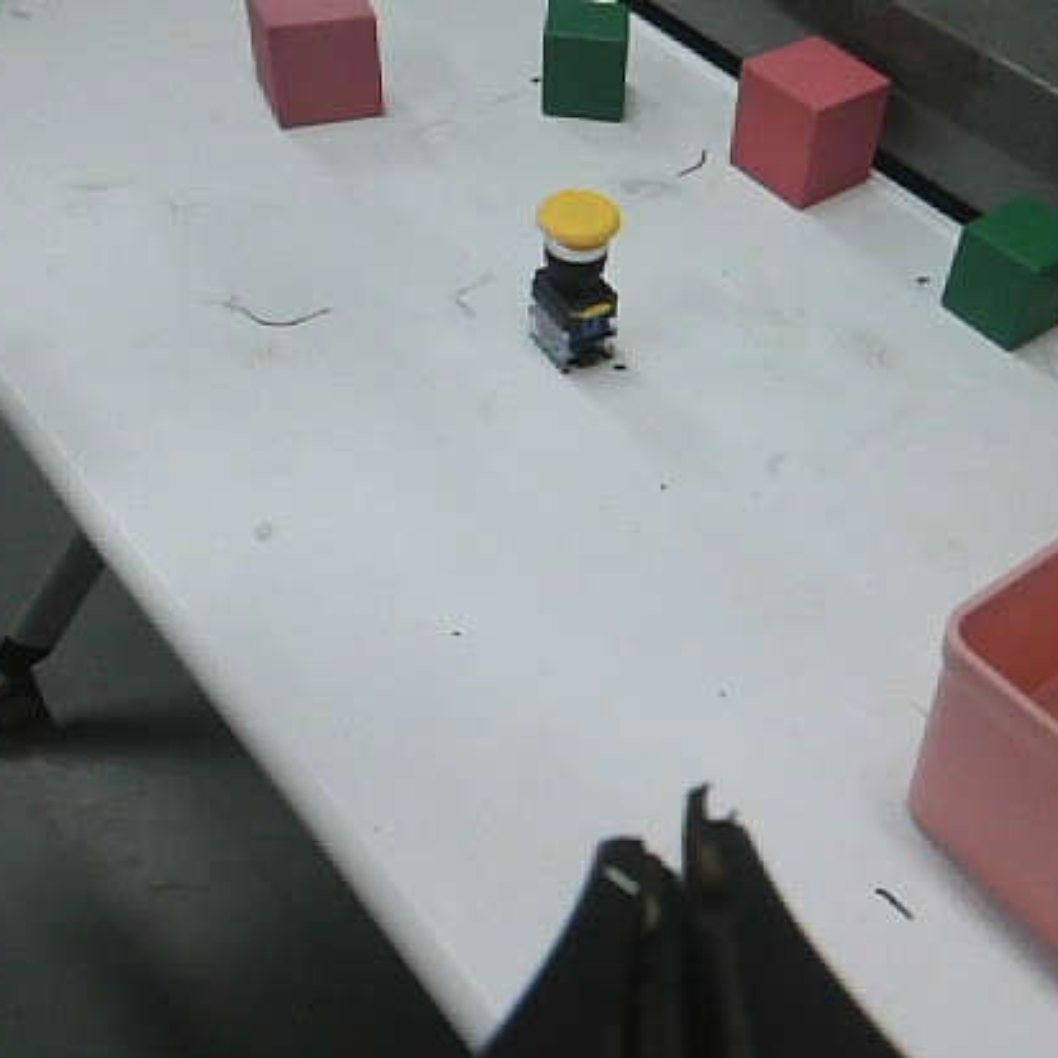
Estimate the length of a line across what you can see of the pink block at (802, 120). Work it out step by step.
Actual size ~ 8.2 cm
Endpoints: (737, 107), (880, 136)
Size in pixels = sqrt((880 - 737)**2 + (136 - 107)**2) = 146 px
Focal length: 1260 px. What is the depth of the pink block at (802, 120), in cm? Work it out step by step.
Distance from the camera = focal length * actual size / size in pixels = 1260 * 8.2 / 146 = 70.8 cm
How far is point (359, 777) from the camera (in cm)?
45.5
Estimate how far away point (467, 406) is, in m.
0.586
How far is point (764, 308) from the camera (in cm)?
65.6
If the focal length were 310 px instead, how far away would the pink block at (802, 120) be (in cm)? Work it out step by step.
Distance from the camera = focal length * actual size / size in pixels = 310 * 8.2 / 146 = 17.4 cm
